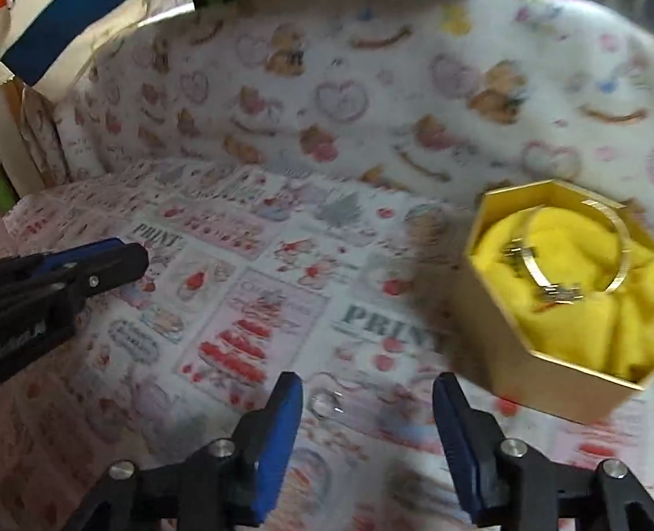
**What's the distance between the spot at [402, 199] and the spot at [168, 450] in centimetres? Digits only.**
19.9

**how far away is the spot at [533, 112] from the spot at [254, 291]
Use centimetres. Digits only.**
17.8

**Depth of the spot at [357, 208] from the viewer in centimetres? Digits only.**
22.5

